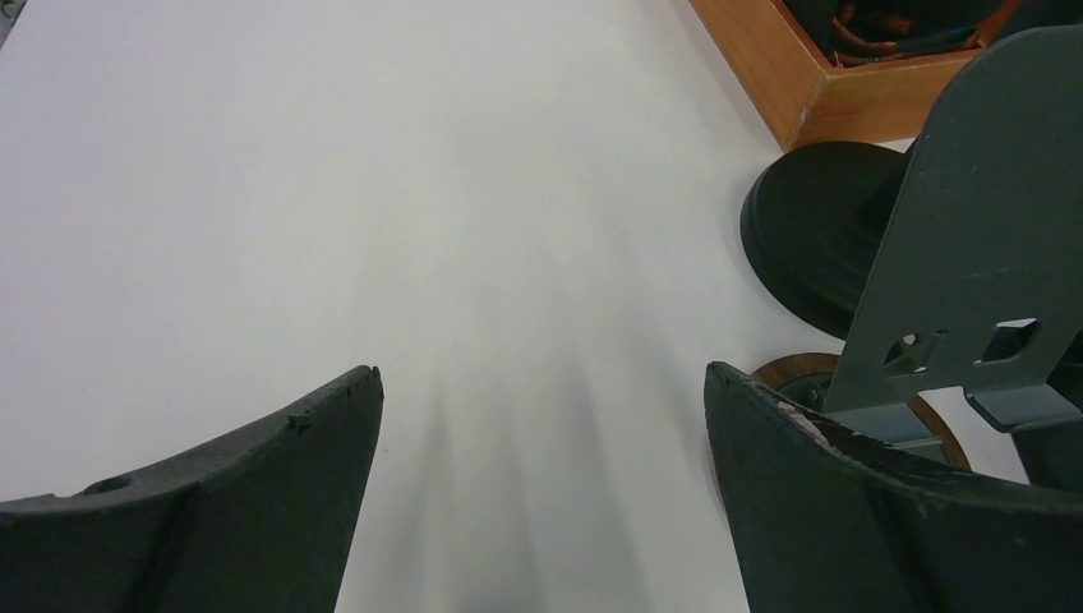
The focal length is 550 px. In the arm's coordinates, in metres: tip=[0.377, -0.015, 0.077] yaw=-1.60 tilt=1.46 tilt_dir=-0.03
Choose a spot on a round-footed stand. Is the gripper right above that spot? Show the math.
Round-footed stand: pixel (821, 197)
Where the gripper would land: (546, 458)
Offset right in the picture ~ 0.128 m
Offset up in the picture ~ 0.116 m
Picture right, in the arm's axes = (cos(yaw), sin(yaw)) = (cos(-1.60), sin(-1.60)) = (-0.029, -1.000)
Picture up, in the arm's axes = (-sin(yaw), cos(yaw)) = (1.000, -0.029)
Move = offset right * picture right + offset up * picture up = 0.128 * (-0.029, -1.000) + 0.116 * (1.000, -0.029) = (0.112, -0.131) m
Target = tip + move = (0.377, -0.015) + (0.112, -0.131) = (0.489, -0.146) m
Length of the move = sqrt(0.112**2 + (-0.131)**2) = 0.172 m
Lined up (within 0.02 m)? 0.172 >= 0.02, so no
